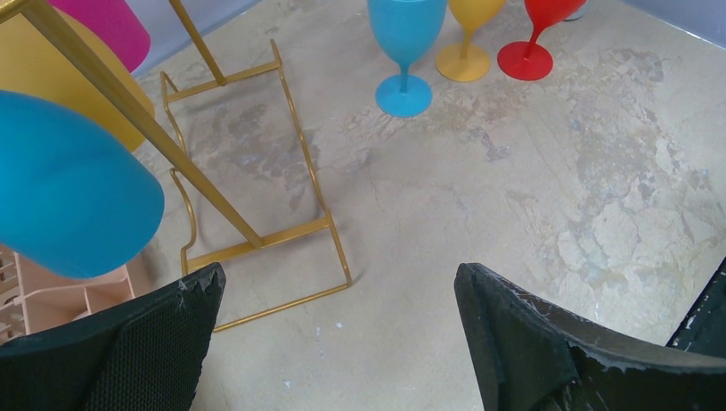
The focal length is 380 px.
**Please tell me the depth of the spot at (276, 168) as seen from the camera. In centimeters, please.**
46.9

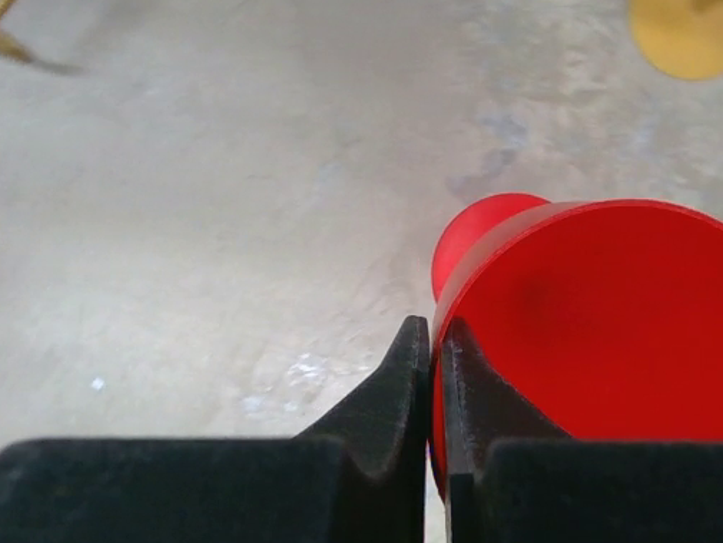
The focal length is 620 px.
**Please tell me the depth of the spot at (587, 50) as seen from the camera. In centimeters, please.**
32.2

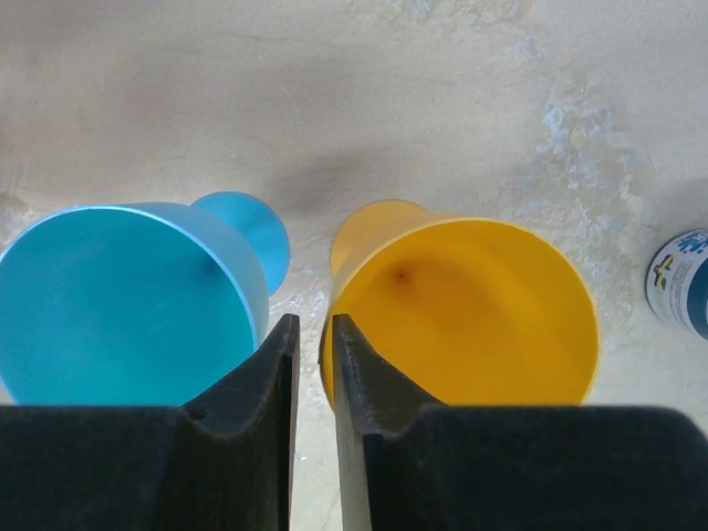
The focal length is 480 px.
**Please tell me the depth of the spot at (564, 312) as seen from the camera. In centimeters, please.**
15.3

